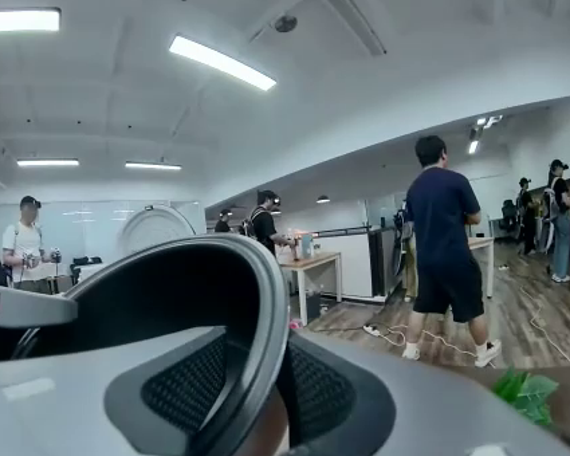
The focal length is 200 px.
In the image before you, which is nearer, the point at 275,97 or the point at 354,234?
the point at 354,234

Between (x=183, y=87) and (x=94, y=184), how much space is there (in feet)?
11.100

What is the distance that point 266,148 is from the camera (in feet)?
12.504

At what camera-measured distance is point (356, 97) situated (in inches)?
101.52

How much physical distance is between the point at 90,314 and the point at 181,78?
12.112ft

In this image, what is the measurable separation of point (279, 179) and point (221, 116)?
1837 mm

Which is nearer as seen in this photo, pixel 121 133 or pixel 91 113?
pixel 91 113

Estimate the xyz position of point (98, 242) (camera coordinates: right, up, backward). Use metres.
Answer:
(-4.424, -0.342, -3.625)

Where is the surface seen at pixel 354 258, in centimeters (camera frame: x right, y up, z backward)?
(97.2, -41.4, -277.8)

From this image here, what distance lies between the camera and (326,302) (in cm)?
288.6

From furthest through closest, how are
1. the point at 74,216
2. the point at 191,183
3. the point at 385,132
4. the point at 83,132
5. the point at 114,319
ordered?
the point at 191,183
the point at 74,216
the point at 83,132
the point at 385,132
the point at 114,319

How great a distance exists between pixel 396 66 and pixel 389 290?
9.964 ft

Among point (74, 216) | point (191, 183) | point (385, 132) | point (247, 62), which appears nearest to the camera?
point (247, 62)

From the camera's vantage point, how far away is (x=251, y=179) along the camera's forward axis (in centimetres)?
417.1

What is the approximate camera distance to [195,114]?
348.9 cm

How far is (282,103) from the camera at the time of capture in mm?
3385

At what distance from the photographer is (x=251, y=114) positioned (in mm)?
3876

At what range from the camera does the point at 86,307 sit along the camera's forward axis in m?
0.122

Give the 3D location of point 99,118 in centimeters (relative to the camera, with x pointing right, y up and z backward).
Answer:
(-351.6, 219.0, -266.8)

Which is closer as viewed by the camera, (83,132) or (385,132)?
(385,132)

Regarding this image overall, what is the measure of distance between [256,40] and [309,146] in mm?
1734

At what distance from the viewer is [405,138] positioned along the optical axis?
2.361m

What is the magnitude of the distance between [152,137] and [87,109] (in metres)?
1.600
